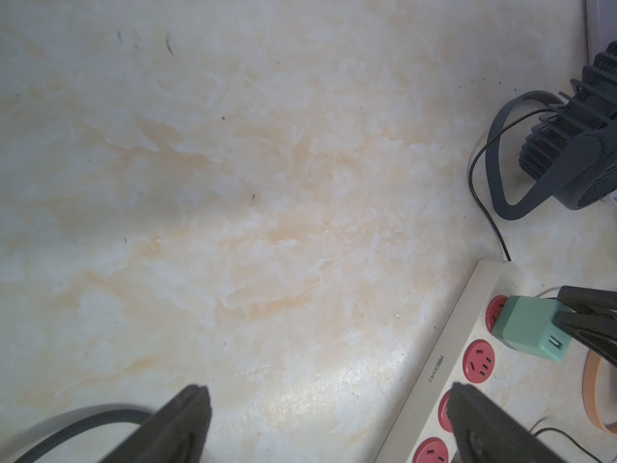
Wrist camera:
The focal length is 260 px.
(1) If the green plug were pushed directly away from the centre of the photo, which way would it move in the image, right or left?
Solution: Right.
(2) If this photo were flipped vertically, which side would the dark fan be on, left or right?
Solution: Right.
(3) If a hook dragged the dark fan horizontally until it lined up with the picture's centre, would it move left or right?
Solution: Left.
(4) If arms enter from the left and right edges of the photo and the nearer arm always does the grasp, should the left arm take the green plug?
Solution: No.
